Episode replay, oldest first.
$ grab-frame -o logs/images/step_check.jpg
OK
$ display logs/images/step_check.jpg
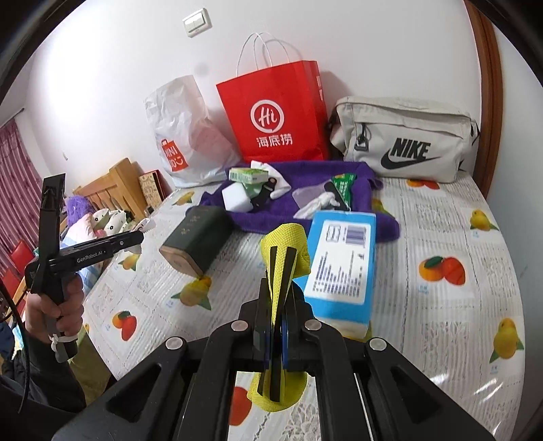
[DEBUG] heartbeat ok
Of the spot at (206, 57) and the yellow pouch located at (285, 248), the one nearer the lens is the yellow pouch located at (285, 248).
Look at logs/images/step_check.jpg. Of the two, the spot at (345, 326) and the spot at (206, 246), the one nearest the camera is the spot at (345, 326).
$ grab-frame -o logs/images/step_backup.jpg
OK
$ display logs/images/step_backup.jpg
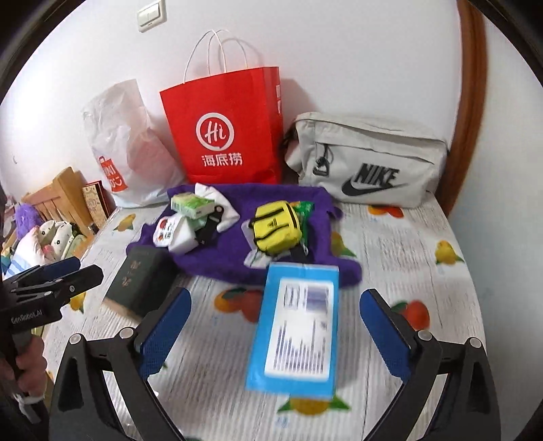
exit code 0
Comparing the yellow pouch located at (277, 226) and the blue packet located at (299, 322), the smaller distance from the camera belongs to the blue packet.
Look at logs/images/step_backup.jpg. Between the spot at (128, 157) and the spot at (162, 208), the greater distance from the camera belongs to the spot at (162, 208).
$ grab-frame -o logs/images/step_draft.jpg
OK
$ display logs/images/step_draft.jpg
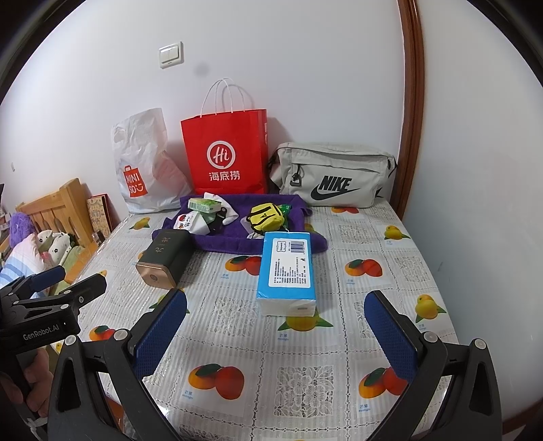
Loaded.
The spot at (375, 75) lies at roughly 19.0 inches from the camera.
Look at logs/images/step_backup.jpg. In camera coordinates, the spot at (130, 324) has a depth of 10.3 inches.
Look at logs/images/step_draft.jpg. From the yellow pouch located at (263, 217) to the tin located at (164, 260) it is 9.9 inches.
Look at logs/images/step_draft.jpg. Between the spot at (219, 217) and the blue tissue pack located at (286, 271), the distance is 10.8 inches.
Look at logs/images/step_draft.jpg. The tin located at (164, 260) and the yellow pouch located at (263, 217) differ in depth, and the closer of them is the tin.
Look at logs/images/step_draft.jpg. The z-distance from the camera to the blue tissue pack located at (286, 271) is 12.9 inches.
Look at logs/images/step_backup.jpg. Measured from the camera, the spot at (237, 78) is 11.5 inches away.
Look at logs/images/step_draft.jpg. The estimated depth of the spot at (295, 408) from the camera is 7.8 inches.
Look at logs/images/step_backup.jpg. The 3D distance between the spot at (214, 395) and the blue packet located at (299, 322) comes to 5.8 inches.
